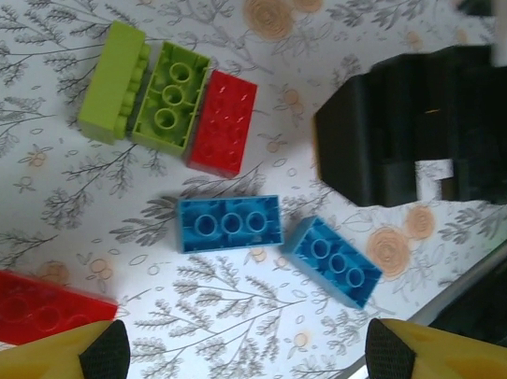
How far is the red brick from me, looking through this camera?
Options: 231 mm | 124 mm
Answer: 231 mm
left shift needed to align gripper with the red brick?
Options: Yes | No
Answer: Yes
